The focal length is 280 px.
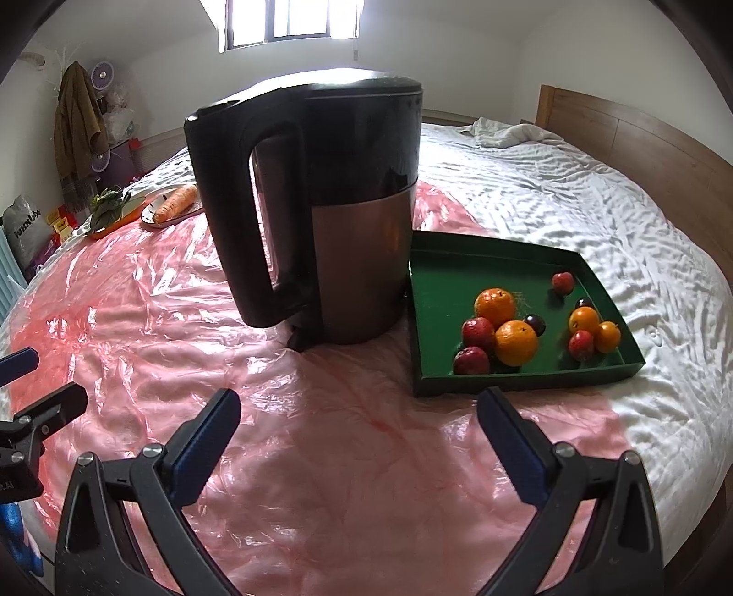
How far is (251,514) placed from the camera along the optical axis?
0.428 feet

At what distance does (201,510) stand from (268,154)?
227 millimetres

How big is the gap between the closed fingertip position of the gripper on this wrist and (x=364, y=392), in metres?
0.095

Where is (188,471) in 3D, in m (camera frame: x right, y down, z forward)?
(-0.052, 0.050, 0.064)

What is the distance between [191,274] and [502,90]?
229.8 centimetres

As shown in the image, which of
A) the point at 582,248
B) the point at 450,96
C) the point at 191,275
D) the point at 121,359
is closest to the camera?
the point at 121,359

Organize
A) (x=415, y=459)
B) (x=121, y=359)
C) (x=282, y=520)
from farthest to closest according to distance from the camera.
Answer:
(x=121, y=359), (x=415, y=459), (x=282, y=520)

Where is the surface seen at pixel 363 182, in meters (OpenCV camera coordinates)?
(0.002, -0.079, 0.165)

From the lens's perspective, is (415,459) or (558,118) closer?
(415,459)

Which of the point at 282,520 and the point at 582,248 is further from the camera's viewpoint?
the point at 582,248

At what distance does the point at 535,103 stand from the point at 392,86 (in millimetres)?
1936

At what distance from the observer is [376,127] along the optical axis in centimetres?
13.9

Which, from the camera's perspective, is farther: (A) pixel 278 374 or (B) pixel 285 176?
(A) pixel 278 374

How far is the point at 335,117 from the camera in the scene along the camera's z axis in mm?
128

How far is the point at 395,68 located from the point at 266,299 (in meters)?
2.016

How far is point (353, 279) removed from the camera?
0.226 m

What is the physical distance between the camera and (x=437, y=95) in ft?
4.931

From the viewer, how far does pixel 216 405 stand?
0.093 metres

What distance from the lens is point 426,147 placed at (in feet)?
2.714

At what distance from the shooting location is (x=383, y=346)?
0.269 m

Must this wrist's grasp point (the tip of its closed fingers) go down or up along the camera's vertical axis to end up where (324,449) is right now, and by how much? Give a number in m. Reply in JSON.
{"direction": "down", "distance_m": 0.058}

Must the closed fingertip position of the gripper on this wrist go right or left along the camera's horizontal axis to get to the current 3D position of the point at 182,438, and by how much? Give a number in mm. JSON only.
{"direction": "left", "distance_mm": 59}

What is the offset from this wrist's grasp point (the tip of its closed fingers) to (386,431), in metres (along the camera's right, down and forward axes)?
(0.018, 0.050, 0.055)

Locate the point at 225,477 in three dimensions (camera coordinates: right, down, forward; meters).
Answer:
(-0.088, 0.112, 0.146)

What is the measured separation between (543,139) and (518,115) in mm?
950

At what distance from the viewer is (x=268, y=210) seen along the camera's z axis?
185 mm

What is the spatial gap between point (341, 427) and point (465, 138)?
4.326 ft
